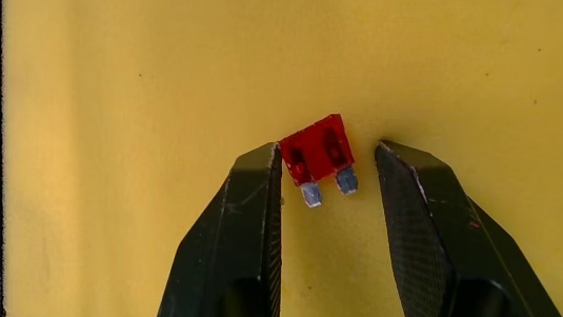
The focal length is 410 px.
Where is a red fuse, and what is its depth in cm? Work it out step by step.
Position in the image: (317, 153)
Edge pixels: (290, 172), (350, 150)
Size in pixels = sqrt((350 - 290)^2 + (172 - 150)^2) = 64 px
Physical size: about 1.6 cm
Depth = focal length * physical size / size in pixels = 410 * 1.6 / 64 = 10.2 cm
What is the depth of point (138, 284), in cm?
12.1
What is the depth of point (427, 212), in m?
0.067
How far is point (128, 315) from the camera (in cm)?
12.3
